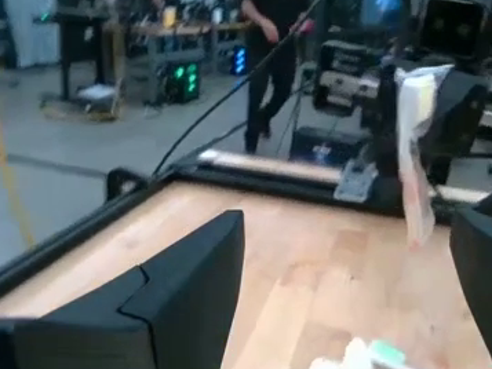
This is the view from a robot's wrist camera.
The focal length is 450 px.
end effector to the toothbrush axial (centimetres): 22
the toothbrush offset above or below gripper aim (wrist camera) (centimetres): down by 26
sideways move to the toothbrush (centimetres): right by 6
